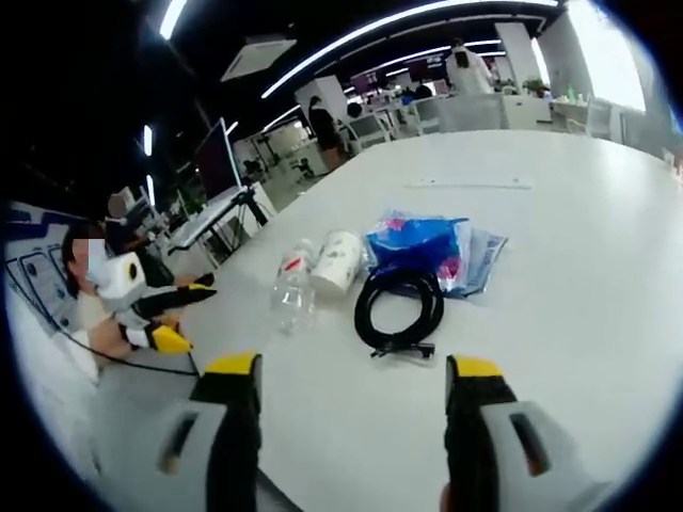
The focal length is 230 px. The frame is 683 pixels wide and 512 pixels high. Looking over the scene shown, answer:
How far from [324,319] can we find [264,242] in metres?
0.392

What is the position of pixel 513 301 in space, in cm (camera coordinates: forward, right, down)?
(19.2, 17.6, 4.5)

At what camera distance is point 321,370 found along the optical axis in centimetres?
22.7

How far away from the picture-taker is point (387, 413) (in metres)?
0.164

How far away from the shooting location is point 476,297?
22.1cm

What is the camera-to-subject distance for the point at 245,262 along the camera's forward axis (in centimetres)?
54.2

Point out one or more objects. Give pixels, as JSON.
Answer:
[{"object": "clear bottle", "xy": [291, 288]}]

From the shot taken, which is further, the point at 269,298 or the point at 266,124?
the point at 266,124

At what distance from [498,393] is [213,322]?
47.2 centimetres

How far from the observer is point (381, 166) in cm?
72.5

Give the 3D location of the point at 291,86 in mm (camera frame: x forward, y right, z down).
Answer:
(4268, -1489, -4365)

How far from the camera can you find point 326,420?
6.94 inches

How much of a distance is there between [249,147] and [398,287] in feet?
19.213

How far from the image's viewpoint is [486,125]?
89.2cm

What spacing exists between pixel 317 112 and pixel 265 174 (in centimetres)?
268.6

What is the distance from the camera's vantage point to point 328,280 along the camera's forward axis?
275 mm

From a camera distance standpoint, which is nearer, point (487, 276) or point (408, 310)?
point (487, 276)

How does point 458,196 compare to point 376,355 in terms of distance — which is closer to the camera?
point 376,355
